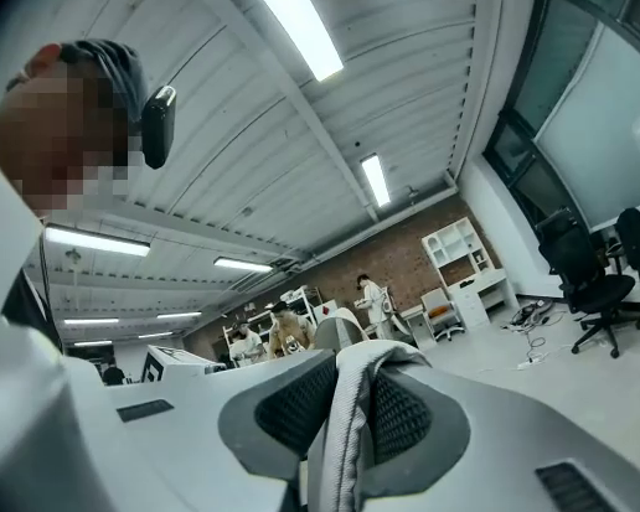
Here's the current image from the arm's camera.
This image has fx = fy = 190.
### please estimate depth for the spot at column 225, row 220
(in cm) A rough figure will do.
about 260 cm

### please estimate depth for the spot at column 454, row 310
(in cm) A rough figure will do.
about 283 cm

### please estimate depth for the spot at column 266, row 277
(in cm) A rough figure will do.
about 456 cm

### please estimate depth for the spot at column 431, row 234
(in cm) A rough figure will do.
about 336 cm

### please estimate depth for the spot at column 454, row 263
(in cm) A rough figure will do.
about 315 cm

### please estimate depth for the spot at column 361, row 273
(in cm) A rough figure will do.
about 415 cm

